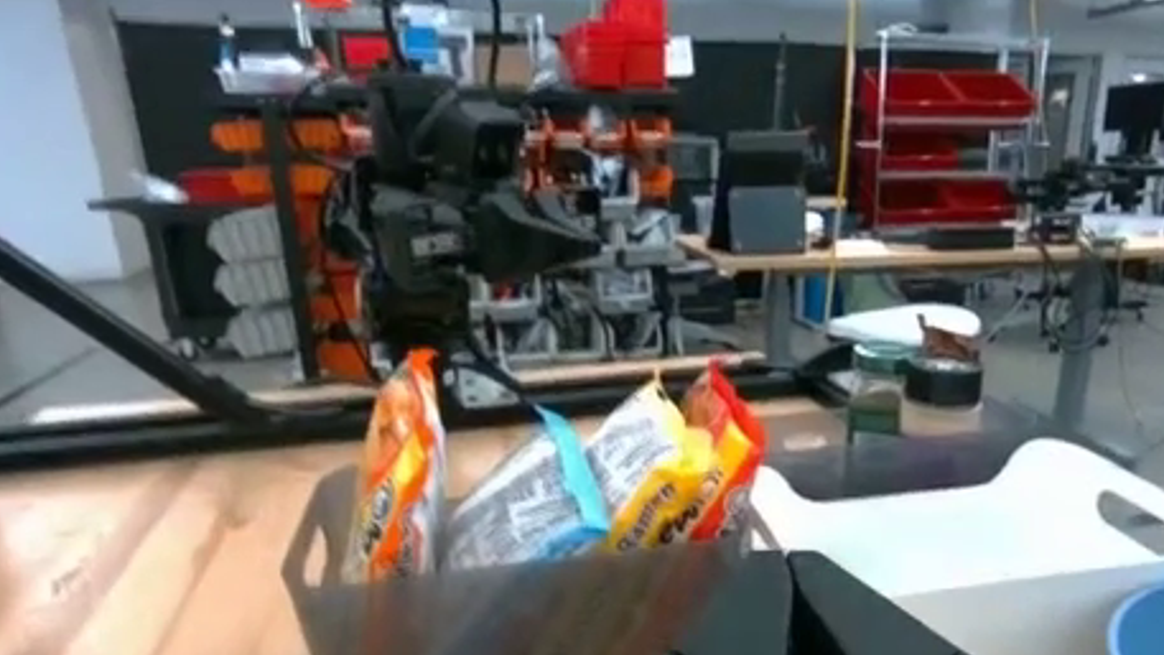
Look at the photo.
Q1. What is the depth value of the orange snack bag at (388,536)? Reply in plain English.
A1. The range from the camera to the orange snack bag at (388,536) is 340mm.

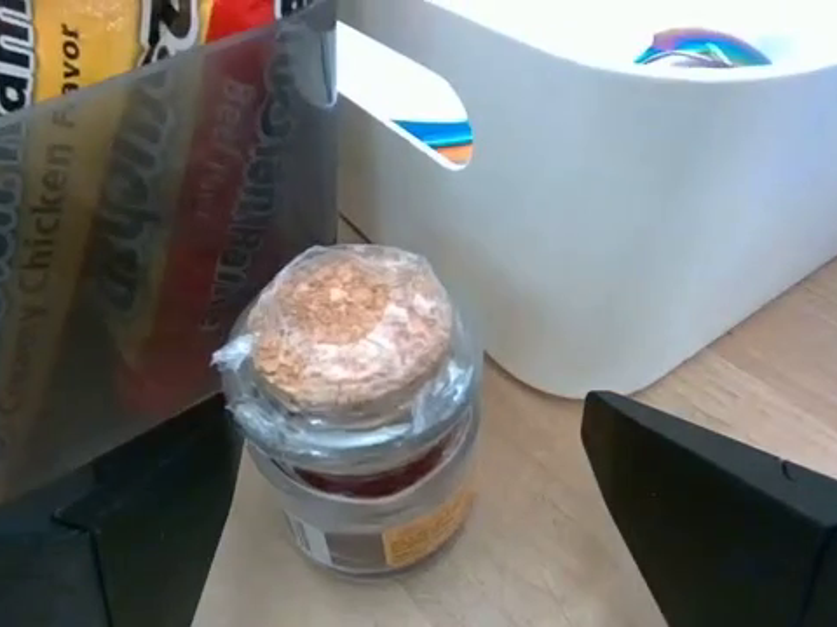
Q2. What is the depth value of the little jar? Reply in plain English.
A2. The range from the camera to the little jar is 74mm.

